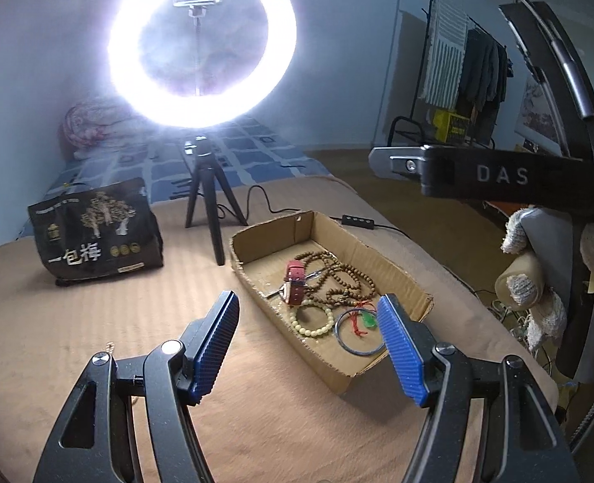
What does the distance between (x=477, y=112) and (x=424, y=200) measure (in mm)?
1313

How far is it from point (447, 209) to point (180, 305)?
1.517 metres

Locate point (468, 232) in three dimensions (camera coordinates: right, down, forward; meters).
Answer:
(0.938, -0.038, 1.195)

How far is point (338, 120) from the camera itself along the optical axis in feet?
6.093

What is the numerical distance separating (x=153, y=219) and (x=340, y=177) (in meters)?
1.368

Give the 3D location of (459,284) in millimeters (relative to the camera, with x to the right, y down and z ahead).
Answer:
(305, 86, 416)

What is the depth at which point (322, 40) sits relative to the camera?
4.531 feet

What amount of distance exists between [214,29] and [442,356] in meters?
0.399

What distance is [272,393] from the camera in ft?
0.836

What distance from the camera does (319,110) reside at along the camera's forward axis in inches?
68.48

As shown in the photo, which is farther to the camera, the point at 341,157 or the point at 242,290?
the point at 341,157

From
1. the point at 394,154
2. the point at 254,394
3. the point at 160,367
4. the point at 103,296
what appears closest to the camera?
the point at 160,367

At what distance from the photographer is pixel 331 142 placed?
195.8cm

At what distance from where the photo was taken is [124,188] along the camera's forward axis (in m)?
0.314

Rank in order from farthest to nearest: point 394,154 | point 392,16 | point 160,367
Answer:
1. point 392,16
2. point 394,154
3. point 160,367

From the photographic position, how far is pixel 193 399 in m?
0.065

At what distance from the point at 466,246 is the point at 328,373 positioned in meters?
1.183

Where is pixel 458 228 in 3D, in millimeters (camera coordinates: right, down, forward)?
(883, -64, 1217)

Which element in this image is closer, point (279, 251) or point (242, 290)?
point (242, 290)

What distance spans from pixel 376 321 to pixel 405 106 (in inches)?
91.89

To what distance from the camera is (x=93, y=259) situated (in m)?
0.325

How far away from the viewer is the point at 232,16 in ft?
0.775

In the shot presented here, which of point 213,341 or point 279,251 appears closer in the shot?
point 213,341
